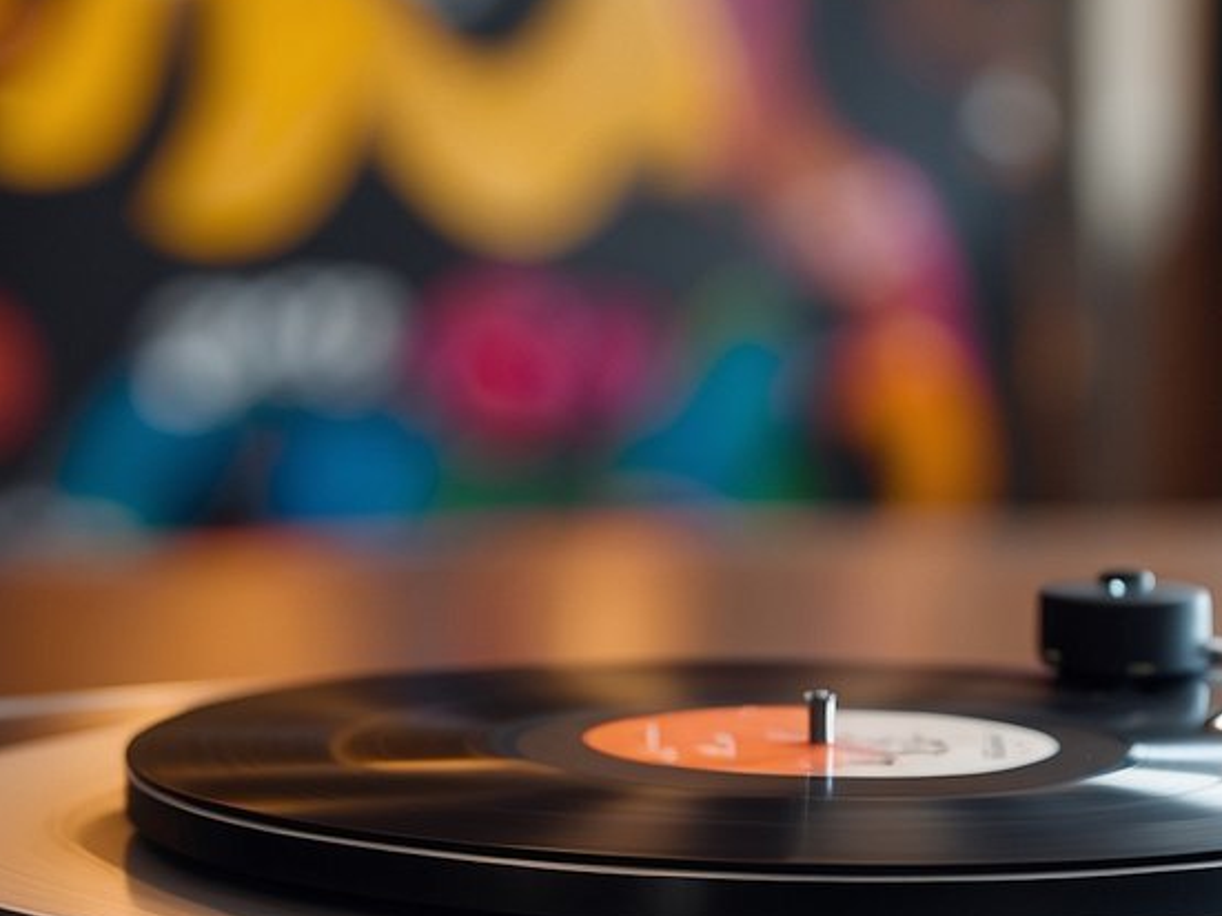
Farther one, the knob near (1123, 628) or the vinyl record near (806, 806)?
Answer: the knob
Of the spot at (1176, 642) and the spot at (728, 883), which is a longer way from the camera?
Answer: the spot at (1176, 642)
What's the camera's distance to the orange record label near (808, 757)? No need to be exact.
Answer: 105 cm
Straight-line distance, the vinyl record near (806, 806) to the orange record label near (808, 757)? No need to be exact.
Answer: 8 cm
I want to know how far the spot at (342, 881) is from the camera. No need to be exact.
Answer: 95 cm
